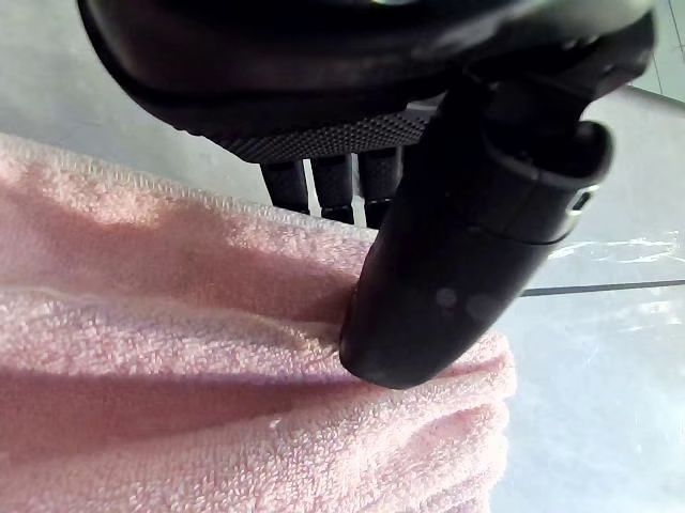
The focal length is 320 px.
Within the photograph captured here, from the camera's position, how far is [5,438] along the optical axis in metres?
0.090

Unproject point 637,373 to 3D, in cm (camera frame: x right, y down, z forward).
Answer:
(27.6, 10.3, 32.0)

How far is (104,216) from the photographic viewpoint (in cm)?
10.9

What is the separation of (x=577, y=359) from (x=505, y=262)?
0.985 ft

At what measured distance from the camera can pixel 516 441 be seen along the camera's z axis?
0.253m

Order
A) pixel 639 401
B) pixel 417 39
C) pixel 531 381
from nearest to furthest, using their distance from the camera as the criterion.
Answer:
1. pixel 417 39
2. pixel 531 381
3. pixel 639 401

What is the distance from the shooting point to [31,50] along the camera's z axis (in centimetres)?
17.6

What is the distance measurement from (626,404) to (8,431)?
42.5 centimetres

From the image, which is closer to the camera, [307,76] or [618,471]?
[307,76]

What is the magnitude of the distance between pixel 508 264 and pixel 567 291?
0.954ft

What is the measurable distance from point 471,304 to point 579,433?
305 mm

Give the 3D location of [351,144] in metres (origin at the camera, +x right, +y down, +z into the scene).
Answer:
(-0.002, -0.031, 0.081)

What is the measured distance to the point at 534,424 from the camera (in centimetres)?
26.2

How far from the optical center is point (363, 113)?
0.061 m

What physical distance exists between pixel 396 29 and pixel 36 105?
0.750 feet

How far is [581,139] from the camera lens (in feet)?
0.160

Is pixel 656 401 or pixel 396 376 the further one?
pixel 656 401

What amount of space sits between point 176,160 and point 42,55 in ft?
0.289

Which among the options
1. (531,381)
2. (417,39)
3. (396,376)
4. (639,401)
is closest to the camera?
(417,39)

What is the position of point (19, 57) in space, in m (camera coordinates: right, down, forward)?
(-0.185, -0.116, 0.173)

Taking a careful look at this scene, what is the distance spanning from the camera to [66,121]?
17.8 cm

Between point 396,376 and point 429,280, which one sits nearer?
point 429,280

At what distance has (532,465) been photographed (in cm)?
25.7
